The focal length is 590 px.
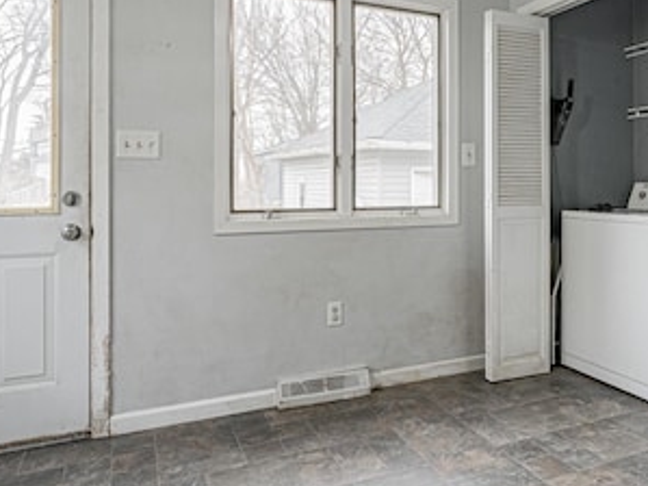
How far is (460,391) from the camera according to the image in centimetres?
325

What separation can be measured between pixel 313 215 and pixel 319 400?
96cm

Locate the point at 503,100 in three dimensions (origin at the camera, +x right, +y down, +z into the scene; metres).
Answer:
(1.05, -0.82, 3.25)

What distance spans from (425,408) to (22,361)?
1.82m

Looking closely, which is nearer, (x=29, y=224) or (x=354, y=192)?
(x=29, y=224)

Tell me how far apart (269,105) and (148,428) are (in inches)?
65.2

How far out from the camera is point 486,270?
3.37 meters

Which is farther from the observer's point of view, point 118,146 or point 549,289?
point 549,289

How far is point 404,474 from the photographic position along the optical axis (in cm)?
239

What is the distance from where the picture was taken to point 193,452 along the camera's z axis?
274cm

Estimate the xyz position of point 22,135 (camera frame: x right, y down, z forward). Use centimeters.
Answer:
(-126, -48, 277)

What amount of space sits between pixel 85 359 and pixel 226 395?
0.66m

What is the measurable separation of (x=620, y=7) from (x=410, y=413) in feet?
9.78

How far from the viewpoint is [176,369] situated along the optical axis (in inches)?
121

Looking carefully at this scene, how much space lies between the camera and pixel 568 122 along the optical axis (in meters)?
3.63

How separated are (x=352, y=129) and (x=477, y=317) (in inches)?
54.1

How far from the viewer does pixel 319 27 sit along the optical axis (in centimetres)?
318

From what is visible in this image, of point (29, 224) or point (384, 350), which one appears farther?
point (384, 350)

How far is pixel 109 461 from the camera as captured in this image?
2.72m

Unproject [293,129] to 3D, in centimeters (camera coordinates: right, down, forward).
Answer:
(-14, -62, 320)

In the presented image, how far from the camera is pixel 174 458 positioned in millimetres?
2695
